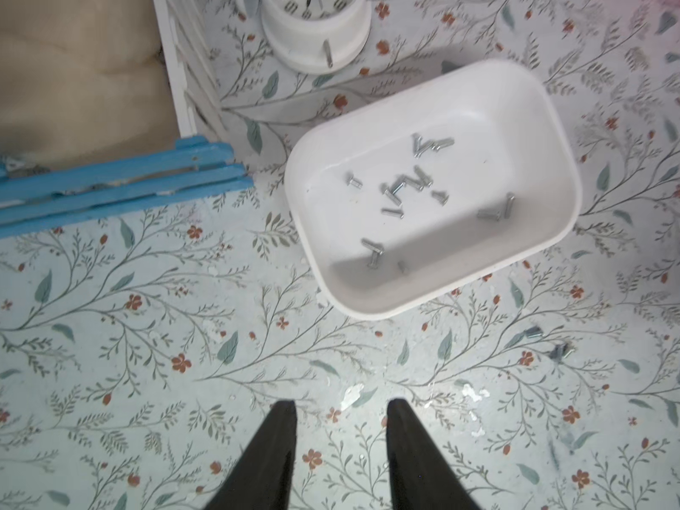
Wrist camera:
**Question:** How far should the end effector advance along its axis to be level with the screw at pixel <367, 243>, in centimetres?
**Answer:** 21.0

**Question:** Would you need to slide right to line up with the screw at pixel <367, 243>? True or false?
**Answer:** True.

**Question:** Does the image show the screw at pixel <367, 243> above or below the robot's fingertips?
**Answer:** Above.

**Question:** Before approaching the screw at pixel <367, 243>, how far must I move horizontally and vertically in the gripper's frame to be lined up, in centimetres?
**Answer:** 2.0 to the right; 3.9 down

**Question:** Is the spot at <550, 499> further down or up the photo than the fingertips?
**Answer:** Down.

